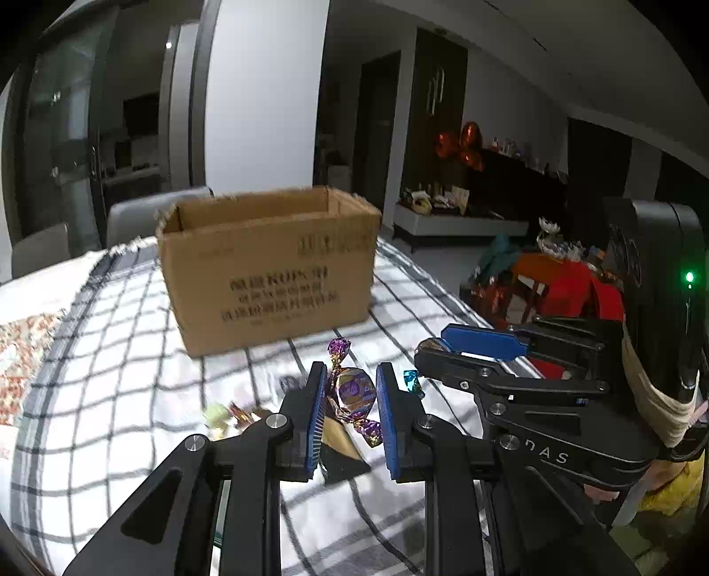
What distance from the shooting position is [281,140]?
122.0cm

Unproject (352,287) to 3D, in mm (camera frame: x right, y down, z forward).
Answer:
(2, -16, 319)

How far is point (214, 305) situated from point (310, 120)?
1367mm

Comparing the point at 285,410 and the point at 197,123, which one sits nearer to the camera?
the point at 285,410

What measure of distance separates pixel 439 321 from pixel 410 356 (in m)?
0.100

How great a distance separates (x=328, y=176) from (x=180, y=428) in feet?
11.786

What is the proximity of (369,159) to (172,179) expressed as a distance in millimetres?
2347

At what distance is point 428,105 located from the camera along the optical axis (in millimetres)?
2012

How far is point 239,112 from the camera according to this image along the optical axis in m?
1.041

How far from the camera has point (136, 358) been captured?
25.9 centimetres

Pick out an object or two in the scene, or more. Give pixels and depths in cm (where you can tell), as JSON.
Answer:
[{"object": "checked tablecloth", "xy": [111, 377]}, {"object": "open cardboard box", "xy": [270, 266], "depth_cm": 25.8}]

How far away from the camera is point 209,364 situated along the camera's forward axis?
0.901ft

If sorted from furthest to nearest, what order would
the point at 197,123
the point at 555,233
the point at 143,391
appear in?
the point at 555,233, the point at 197,123, the point at 143,391

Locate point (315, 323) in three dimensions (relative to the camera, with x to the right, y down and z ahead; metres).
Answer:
(-0.043, 0.027, 0.327)

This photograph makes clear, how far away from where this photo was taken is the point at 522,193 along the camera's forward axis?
9.240 feet

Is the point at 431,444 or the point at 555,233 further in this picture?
the point at 555,233

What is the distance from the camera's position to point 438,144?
88.56 inches

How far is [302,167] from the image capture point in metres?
1.352
